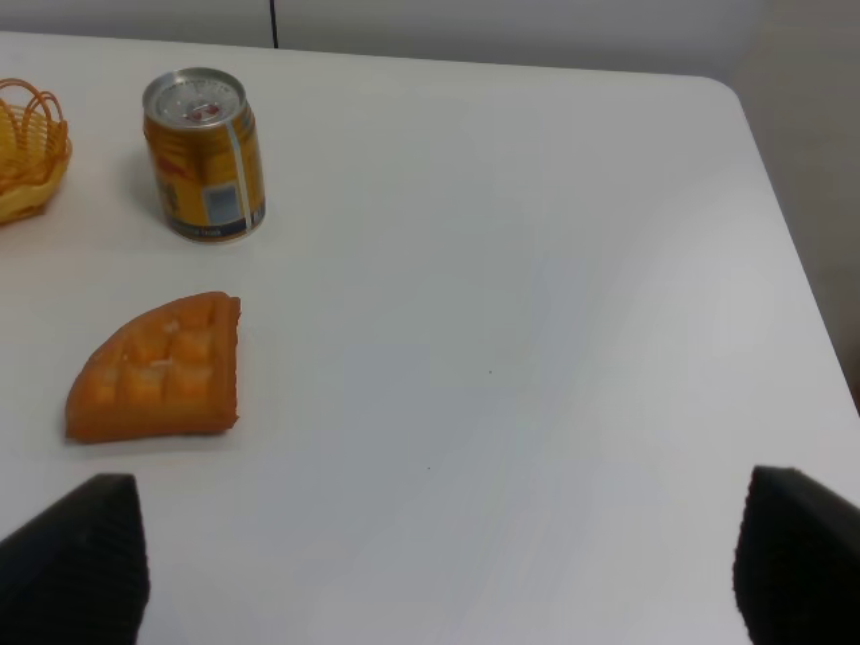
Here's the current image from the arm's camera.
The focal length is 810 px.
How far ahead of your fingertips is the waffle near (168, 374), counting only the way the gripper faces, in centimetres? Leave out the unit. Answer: 28.2
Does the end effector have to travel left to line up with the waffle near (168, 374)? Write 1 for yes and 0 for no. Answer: 1
